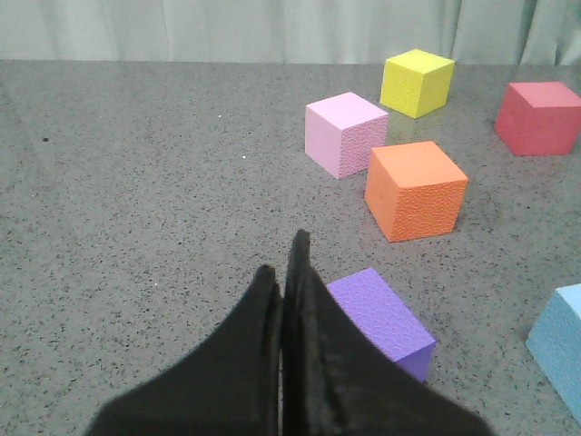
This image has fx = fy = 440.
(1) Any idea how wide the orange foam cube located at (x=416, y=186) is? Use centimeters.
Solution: About 9.2 centimeters.
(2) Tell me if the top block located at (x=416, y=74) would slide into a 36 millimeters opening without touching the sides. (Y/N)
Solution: N.
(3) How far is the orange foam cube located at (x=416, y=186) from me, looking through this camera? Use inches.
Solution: About 13.7 inches.
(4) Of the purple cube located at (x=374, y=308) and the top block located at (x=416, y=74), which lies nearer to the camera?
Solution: The purple cube.
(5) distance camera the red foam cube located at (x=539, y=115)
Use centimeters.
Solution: About 46.3 centimeters.
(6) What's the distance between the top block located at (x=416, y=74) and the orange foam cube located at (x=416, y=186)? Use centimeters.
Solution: About 23.5 centimeters.
